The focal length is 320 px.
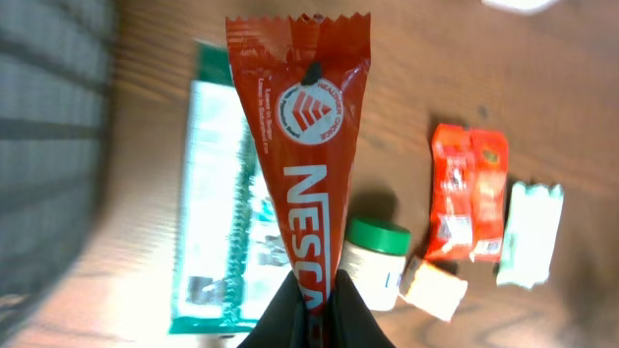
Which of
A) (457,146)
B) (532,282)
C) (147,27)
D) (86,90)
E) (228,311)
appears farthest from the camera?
(532,282)

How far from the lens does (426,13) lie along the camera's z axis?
37.1 centimetres

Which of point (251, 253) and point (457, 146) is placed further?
point (457, 146)

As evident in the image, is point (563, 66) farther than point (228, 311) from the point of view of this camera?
Yes

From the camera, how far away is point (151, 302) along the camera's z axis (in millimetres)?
333

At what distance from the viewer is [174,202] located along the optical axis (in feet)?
1.079

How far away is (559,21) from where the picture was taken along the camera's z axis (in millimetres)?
415

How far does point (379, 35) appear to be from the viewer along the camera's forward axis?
1.185 ft

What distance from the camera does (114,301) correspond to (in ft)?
1.067

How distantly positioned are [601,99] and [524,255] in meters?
0.254

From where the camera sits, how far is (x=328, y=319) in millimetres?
74

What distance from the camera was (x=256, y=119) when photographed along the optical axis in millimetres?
71

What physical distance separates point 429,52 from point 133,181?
357 millimetres

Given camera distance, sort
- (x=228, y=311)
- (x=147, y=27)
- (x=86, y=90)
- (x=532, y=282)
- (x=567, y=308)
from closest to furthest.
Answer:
(x=86, y=90), (x=147, y=27), (x=228, y=311), (x=532, y=282), (x=567, y=308)

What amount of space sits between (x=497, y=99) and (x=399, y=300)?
0.934 feet

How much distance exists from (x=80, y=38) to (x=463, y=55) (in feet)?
1.314

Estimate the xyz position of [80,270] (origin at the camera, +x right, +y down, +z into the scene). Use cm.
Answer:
(-22.6, 9.6, 31.5)

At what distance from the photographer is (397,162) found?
1.248ft

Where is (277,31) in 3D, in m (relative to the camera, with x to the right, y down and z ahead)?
(-0.007, -0.031, 0.071)

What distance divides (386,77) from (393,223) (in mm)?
169

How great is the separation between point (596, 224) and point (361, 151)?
389mm

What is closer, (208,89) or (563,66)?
(208,89)

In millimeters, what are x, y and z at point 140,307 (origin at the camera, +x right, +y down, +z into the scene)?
(-176, 138, 331)
